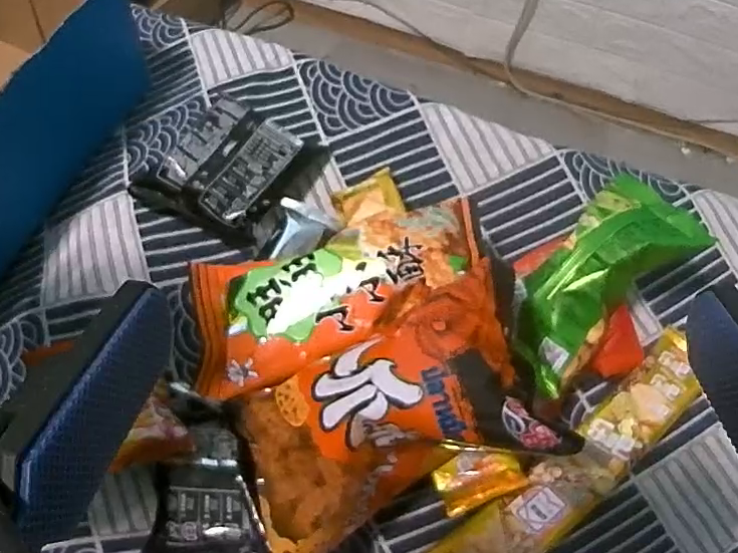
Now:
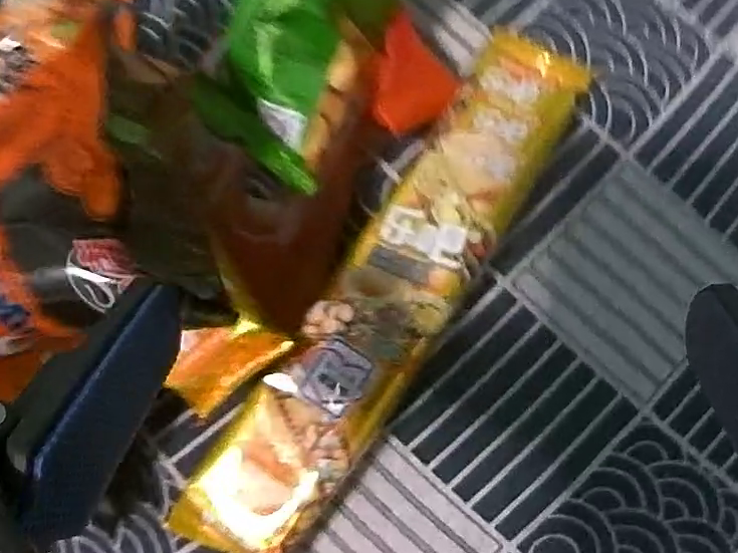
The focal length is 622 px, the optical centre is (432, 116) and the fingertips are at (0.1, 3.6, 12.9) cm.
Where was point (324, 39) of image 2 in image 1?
[593, 313]
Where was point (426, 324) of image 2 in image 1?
[600, 488]
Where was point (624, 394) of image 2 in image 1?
out of view
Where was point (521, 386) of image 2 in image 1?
[630, 543]
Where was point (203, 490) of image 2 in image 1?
out of view
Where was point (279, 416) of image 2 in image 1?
[501, 524]
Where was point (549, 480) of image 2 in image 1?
out of view
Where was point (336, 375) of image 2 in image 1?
[542, 507]
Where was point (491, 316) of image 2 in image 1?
[622, 497]
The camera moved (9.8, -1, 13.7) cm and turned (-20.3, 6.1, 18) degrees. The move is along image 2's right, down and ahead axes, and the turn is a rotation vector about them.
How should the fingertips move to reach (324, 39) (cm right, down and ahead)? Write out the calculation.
Same point in image 1: (593, 313)
Lens distortion: too large to triangulate
Depth by eye ≈ 20.0 cm
Right of the camera = (x − centre x) × depth / focal length = (324 − 432) × 20.0 / 622 = -3.5 cm
Down from the camera = (y − centre y) × depth / focal length = (39 − 116) × 20.0 / 622 = -2.5 cm
Offset = (right, down, depth) − fingertips = (-3.5, -2.5, 20.0) − (0.1, 3.6, 12.9) = (-3.6, -6.1, 7.1) cm
Between the fingers? no
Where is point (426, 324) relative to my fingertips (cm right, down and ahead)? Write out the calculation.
Same point in image 1: (600, 488)
Lens distortion: too large to triangulate
Depth by eye ≈ 19.2 cm
Right of the camera ≈ -0.2 cm
Down from the camera ≈ 6.7 cm
Offset = (right, down, depth) − fingertips = (-0.2, 6.7, 19.2) − (0.1, 3.6, 12.9) = (-0.3, 3.1, 6.3) cm
Between the fingers? no
